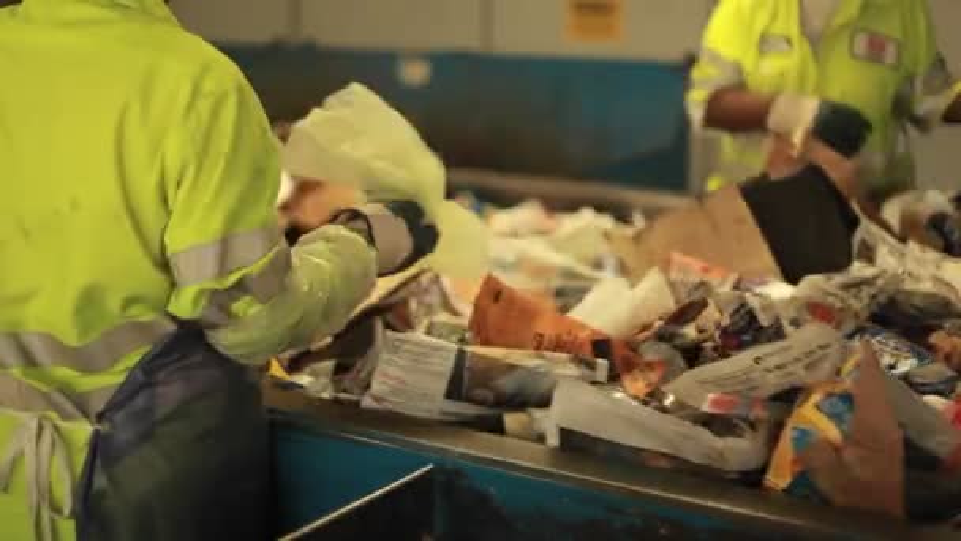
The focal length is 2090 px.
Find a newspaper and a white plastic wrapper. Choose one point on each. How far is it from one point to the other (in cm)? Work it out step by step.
Newspaper: at (468, 377), depth ≈ 312.9 cm
White plastic wrapper: at (650, 429), depth ≈ 298.2 cm
Offset across the image ≈ 26.9 cm
Depth offset = 312.9 - 298.2 = 14.7 cm
Straight-line distance = sqrt(offset across the image^2 + depth offset^2) = sqrt(26.9^2 + 14.7^2) = 30.7 cm
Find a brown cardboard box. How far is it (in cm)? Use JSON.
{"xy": [702, 238], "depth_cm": 381.7}
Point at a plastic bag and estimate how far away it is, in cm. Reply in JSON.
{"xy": [386, 170], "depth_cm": 339.0}
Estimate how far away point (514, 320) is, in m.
3.318
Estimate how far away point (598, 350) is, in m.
3.253
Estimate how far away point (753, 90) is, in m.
4.545
